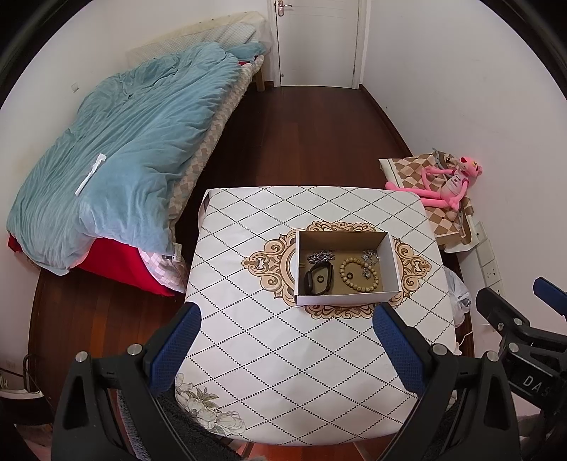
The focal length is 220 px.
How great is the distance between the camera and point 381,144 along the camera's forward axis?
4.355 ft

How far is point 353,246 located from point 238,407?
0.38 metres

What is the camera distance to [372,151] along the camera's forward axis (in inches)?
50.40

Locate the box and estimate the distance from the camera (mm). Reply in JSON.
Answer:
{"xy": [346, 300], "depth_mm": 344}

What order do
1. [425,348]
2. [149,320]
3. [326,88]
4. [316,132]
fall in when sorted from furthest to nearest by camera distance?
[326,88] → [316,132] → [149,320] → [425,348]

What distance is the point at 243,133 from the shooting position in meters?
1.42

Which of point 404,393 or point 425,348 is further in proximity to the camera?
point 404,393

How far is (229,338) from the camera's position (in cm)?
35.5

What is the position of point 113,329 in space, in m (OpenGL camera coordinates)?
(-0.830, -0.431, -0.736)

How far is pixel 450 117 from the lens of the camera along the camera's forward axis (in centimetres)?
68.7

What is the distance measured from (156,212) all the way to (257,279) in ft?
0.90

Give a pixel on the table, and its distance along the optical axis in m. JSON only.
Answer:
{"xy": [248, 348], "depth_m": 0.347}

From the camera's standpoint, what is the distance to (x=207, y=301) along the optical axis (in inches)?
15.44

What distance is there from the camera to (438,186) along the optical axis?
80.0cm

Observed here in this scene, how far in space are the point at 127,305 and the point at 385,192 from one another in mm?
1147

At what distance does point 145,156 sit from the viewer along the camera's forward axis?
0.42 m

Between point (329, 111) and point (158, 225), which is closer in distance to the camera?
point (158, 225)

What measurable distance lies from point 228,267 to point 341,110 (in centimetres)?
176.7

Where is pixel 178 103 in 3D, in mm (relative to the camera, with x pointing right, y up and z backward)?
(-396, 502, -608)
